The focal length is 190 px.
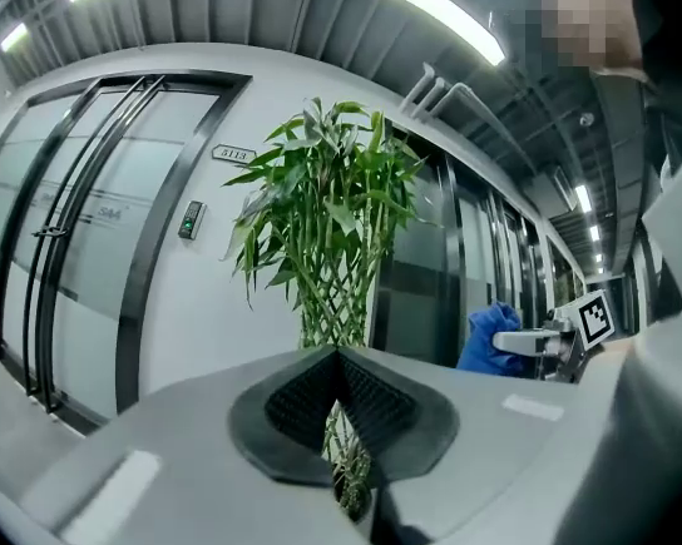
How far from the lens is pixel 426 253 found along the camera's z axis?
4.210ft

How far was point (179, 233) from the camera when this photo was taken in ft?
2.31

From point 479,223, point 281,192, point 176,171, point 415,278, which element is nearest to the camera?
point 281,192

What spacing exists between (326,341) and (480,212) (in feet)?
6.83

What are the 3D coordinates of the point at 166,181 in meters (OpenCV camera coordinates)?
(-0.970, -0.487, 0.735)

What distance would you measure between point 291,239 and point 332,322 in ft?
0.86

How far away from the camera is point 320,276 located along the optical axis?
0.50 meters

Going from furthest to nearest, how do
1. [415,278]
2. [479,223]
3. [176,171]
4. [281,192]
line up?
[479,223]
[415,278]
[176,171]
[281,192]

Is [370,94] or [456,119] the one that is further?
[456,119]

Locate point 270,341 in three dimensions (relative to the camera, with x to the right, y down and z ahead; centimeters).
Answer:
(-31.4, 31.5, 80.2)

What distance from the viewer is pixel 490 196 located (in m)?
1.69

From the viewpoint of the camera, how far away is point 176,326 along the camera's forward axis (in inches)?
26.35

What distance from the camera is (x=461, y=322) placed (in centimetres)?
119.0

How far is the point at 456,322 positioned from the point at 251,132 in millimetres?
1853

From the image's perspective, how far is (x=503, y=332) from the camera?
0.23m

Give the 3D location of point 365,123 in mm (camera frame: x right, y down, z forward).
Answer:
(203, -1158, 1212)

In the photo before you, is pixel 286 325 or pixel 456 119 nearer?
pixel 286 325

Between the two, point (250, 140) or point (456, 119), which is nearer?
point (250, 140)

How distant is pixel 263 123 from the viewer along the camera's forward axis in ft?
3.10

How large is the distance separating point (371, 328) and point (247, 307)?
24.41 inches

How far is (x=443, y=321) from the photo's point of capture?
1252mm

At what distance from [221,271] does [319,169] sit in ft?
2.16

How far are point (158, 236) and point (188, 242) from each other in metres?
0.16
